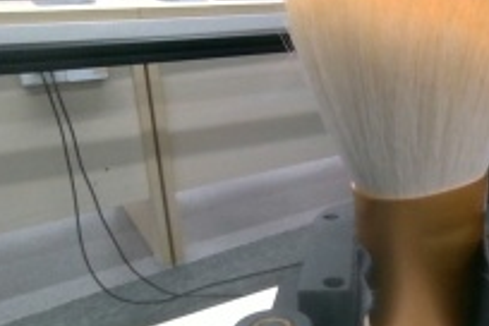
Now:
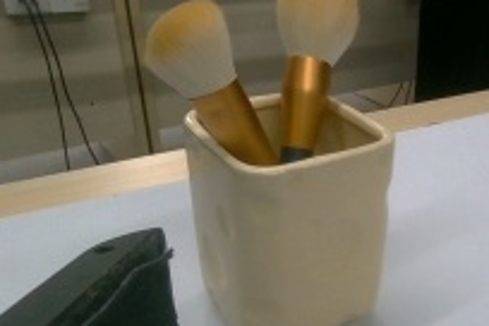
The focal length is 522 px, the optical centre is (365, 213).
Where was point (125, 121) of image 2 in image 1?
[141, 185]
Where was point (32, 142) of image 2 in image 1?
[42, 211]
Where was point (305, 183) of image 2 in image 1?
out of view
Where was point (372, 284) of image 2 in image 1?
out of view
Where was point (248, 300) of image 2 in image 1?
out of view
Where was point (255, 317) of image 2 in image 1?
out of view
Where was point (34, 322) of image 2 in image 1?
on the gripper
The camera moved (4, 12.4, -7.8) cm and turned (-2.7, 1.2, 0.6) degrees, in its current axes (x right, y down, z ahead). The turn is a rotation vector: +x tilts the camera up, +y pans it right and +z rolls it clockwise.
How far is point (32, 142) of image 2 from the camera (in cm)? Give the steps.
In image 1: (42, 211)
Lens distortion: small
Without the rotation = (42, 211) rotated by (2.7, -1.2, -0.6) degrees = (26, 190)
Disparity in y = 190 − 142 = 48 px
Pixels from centre = 190 − 213 = -23 px
Depth = (focal length × move down − pixels from centre × move ahead) / disparity = (522 × 12.4 − (-23) × (-7.8)) / 48 = (6472.8 − 179.4) / 48 = 6293.4 / 48 = 131.1 cm
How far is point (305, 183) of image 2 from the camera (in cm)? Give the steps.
In image 1: out of view, so can't triangulate
Depth by eye ≈ 21.5 cm
